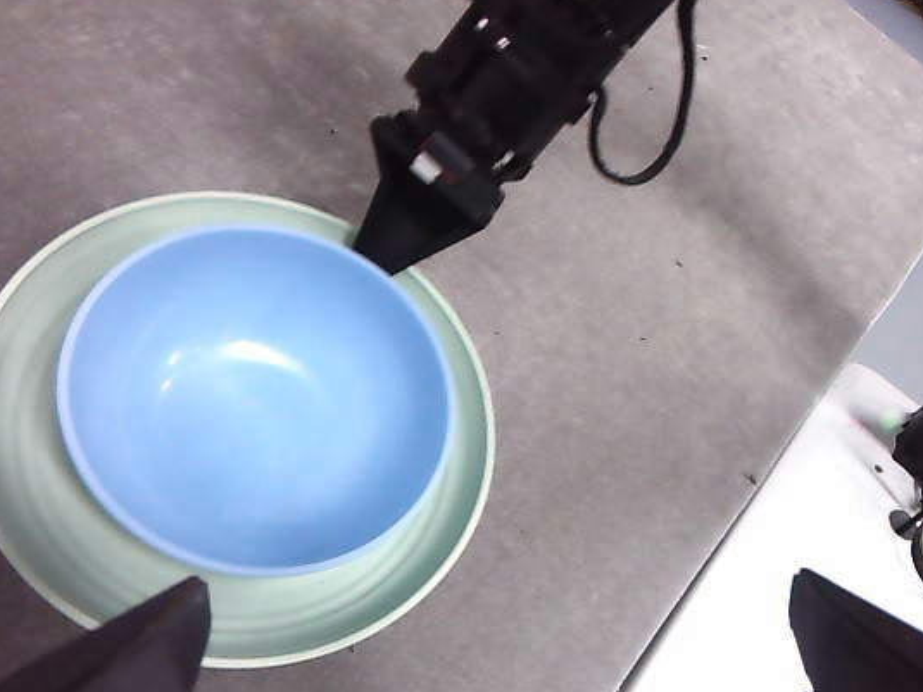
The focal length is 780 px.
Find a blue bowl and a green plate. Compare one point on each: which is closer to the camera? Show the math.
Blue bowl: at (254, 387), depth: about 36.4 cm
Green plate: at (88, 568), depth: about 28.7 cm
Compare the depths: 28.7 < 36.4
Closer to the camera: green plate
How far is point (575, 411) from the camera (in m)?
0.44
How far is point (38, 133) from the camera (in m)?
0.41
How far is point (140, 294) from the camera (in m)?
0.32
